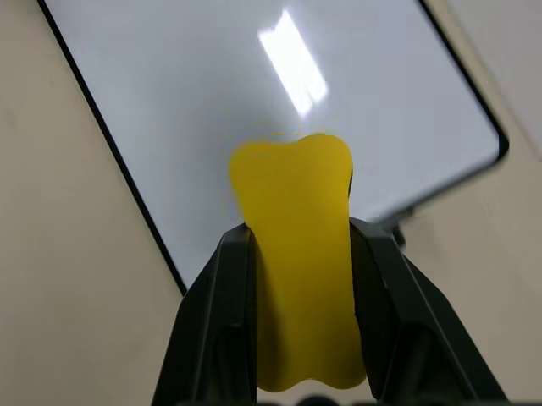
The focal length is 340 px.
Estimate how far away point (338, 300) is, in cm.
8.1
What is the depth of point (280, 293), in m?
0.082
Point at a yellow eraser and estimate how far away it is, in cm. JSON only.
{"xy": [301, 246], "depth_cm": 8.4}
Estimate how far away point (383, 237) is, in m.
0.079
